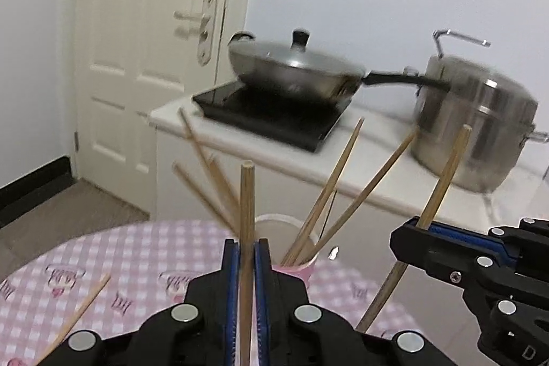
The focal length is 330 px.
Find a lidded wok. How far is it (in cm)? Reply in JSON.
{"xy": [298, 67], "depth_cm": 60.0}
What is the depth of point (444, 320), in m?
0.527
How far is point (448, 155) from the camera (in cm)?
57.7
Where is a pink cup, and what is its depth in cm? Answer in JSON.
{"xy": [306, 268], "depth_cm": 29.8}
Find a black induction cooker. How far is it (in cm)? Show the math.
Location: (266, 112)
Edges: (193, 103), (335, 126)
Size in the image = sqrt((335 - 193)^2 + (126 - 103)^2) = 144 px
Physical size: about 29.0 cm
Distance from the camera = focal length * physical size / size in the image = 330 * 29.0 / 144 = 66.5 cm
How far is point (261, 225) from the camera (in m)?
0.354
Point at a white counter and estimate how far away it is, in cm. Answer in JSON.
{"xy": [388, 191], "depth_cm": 53.1}
